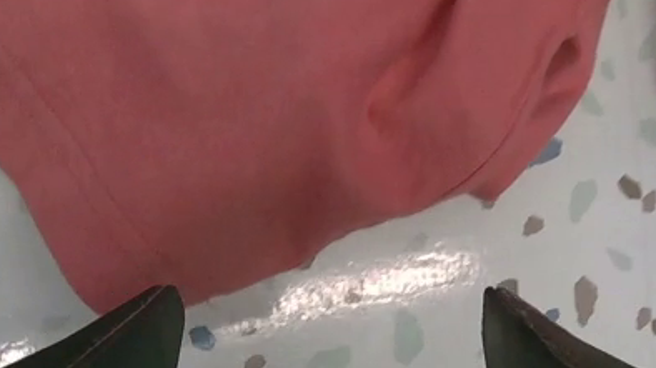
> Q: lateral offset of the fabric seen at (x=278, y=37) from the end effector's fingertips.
Close to 1.6 centimetres to the left.
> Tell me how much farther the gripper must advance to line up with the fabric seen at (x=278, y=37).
About 7.3 centimetres.
